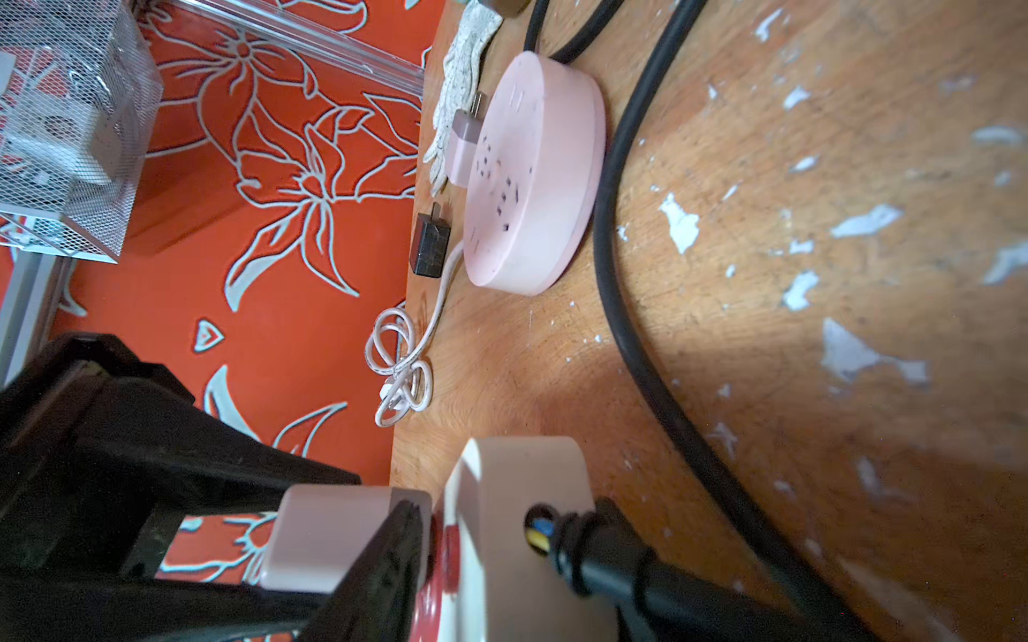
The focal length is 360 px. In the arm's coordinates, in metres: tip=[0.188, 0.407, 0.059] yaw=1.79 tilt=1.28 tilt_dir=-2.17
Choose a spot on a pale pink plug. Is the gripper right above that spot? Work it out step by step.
Pale pink plug: at (329, 534)
Spot straight below the gripper: (505, 518)
Gap right in the image ≈ -0.025 m
Gap up in the image ≈ -0.006 m
Image right, in the arm's axes = (cos(yaw), sin(yaw)) = (cos(1.79), sin(1.79)) = (-0.217, 0.976)
Image up, in the arm's axes = (-sin(yaw), cos(yaw)) = (-0.976, -0.217)
Move = gap right * image right + gap up * image up = -0.025 * (-0.217, 0.976) + (-0.006) * (-0.976, -0.217) = (0.011, -0.023) m
Target = tip + move = (0.188, 0.407) + (0.011, -0.023) = (0.199, 0.384) m
Distance to move = sqrt(0.011^2 + (-0.023)^2) = 0.025 m
Lined up (within 0.02 m)? 0.025 >= 0.02, so no
